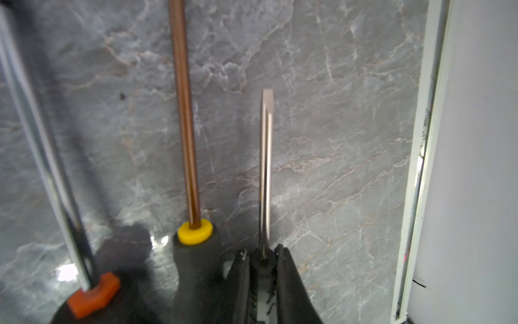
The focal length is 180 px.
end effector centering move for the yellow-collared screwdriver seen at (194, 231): left by 1.1 inches; up by 1.1 inches
